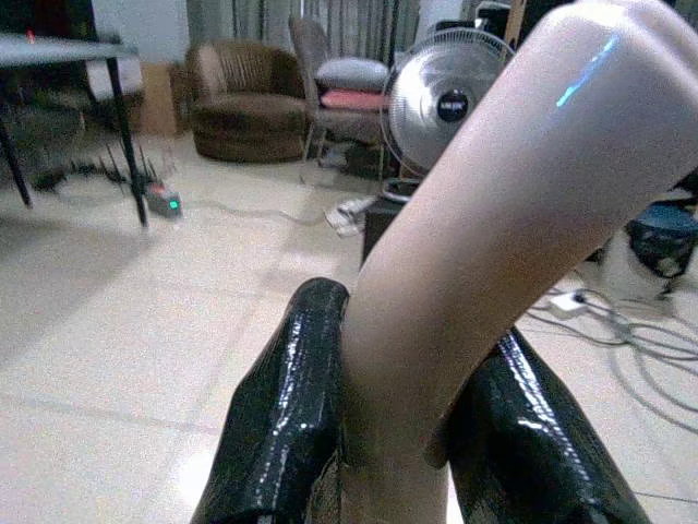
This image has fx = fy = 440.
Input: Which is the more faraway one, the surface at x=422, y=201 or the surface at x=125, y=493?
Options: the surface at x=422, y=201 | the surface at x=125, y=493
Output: the surface at x=125, y=493
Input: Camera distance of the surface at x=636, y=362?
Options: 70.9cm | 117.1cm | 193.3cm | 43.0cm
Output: 117.1cm
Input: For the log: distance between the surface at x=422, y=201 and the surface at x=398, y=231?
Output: 0.6cm
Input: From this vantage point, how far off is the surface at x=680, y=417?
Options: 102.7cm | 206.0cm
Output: 102.7cm
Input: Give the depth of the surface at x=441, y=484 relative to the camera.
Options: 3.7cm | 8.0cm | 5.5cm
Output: 8.0cm
